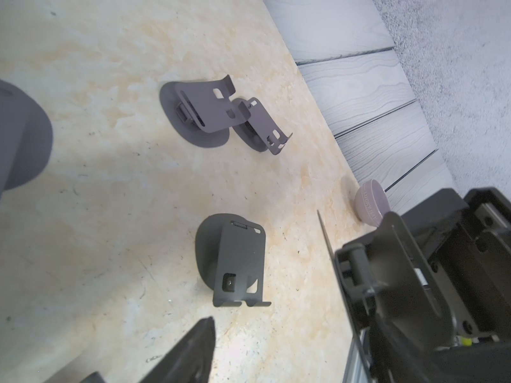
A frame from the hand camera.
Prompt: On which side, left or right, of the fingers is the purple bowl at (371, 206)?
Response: Right, that's it.

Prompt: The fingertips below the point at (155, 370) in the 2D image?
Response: No.

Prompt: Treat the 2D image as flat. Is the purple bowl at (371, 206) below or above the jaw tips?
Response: In the 2D image, the purple bowl at (371, 206) is above the jaw tips.

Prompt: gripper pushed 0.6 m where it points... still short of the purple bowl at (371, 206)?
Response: No.

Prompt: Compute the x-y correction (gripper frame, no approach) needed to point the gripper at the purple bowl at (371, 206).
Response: Shift 0.190 m to the right and 0.138 m down.

